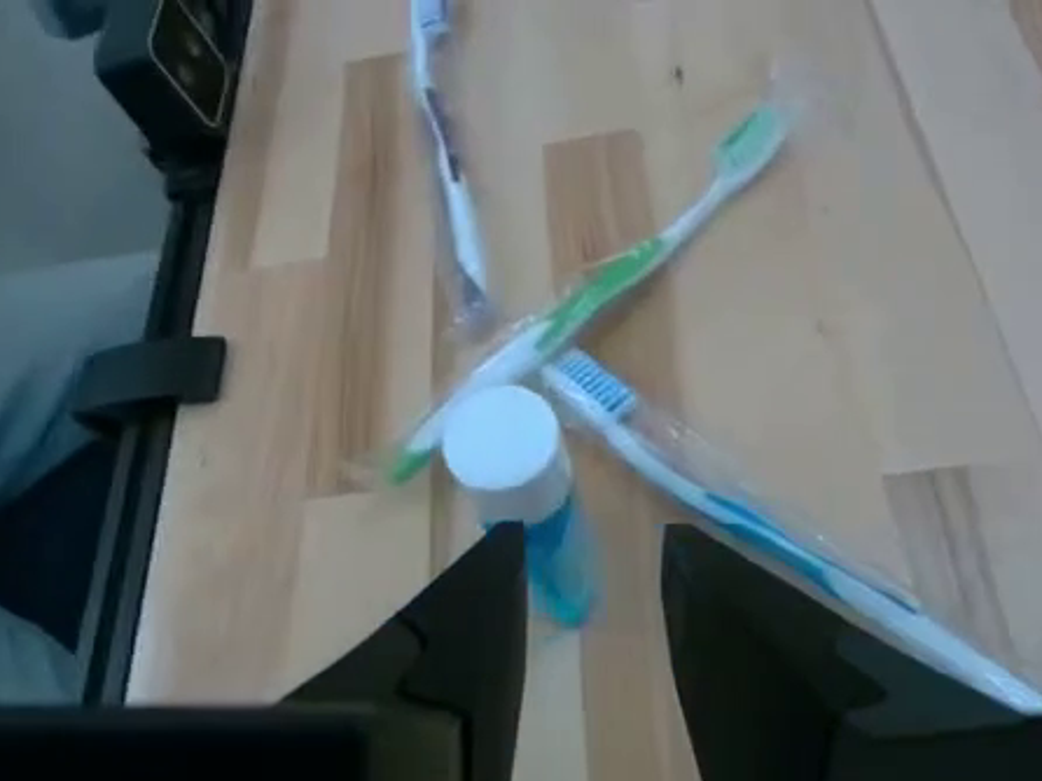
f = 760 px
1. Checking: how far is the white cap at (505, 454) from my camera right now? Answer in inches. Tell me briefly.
Looking through the camera, the white cap at (505, 454) is about 5.5 inches away.
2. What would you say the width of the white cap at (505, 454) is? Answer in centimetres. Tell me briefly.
The physical width of the white cap at (505, 454) comes out to 2.1 centimetres.
